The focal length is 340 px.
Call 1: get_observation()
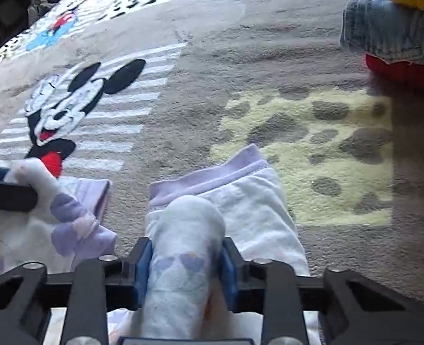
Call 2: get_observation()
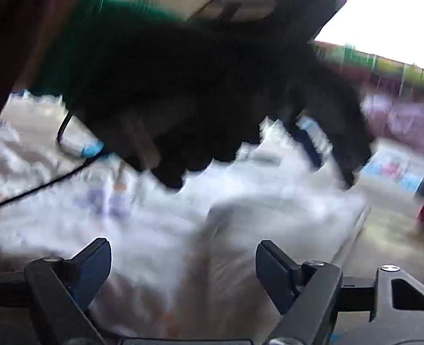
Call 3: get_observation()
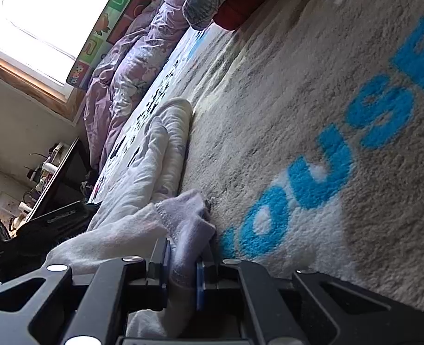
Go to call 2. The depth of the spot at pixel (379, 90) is 61.9 inches.
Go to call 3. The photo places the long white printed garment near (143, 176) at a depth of 9.6 inches.
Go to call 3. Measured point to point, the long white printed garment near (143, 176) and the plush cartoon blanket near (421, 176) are 7.8 inches apart.
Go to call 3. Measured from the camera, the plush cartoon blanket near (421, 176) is 2.9 inches away.
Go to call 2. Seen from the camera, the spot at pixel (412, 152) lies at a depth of 41.4 inches.
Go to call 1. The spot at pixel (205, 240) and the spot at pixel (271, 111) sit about 7.1 inches from each other.
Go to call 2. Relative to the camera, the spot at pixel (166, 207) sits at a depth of 11.8 inches.
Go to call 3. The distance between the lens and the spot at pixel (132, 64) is 57.4 inches.
